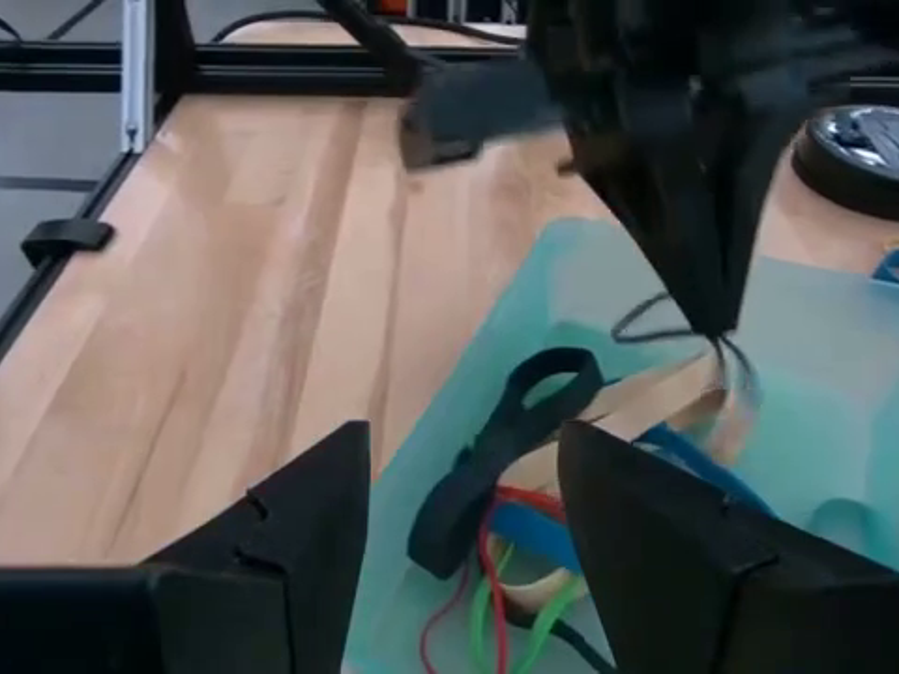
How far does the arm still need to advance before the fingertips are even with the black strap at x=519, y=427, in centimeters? 15.9 centimeters
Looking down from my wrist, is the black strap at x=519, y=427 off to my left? no
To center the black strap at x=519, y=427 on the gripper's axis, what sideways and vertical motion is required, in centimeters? 4.3 centimeters to the right, then 8.4 centimeters down
